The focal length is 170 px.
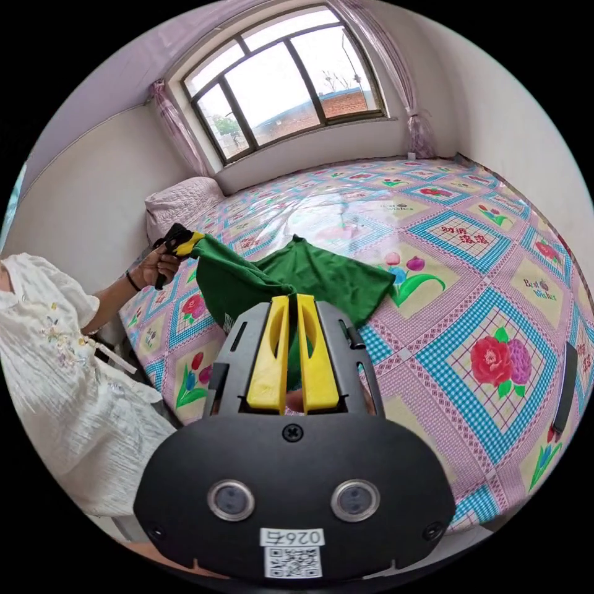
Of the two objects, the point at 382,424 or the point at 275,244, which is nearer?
the point at 382,424

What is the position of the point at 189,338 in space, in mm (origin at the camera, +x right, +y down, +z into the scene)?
(-362, 122, 497)

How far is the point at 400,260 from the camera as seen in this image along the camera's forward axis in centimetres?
40.9

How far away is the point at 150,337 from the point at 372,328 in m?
0.866

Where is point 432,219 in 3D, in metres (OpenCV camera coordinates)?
(0.480, -0.291, 0.474)

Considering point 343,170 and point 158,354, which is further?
point 343,170

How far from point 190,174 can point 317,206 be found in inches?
114.49

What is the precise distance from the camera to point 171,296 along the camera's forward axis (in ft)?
2.465

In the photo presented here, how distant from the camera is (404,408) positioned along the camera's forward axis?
0.706ft

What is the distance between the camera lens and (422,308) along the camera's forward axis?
0.308 m

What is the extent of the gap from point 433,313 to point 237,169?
2865mm

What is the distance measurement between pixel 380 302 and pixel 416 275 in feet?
0.411

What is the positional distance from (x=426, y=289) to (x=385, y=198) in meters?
0.591

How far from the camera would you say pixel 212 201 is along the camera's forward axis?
2.239m

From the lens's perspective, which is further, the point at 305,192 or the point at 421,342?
the point at 305,192

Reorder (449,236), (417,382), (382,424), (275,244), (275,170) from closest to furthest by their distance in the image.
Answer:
(382,424), (417,382), (449,236), (275,244), (275,170)

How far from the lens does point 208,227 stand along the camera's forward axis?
1424mm

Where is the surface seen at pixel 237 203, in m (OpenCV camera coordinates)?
(-0.680, -1.071, 1.667)

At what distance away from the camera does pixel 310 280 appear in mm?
447

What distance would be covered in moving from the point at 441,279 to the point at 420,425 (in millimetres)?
320

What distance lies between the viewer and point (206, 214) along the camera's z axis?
202.9 centimetres

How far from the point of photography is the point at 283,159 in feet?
5.798

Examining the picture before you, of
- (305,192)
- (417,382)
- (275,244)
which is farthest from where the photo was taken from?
(305,192)
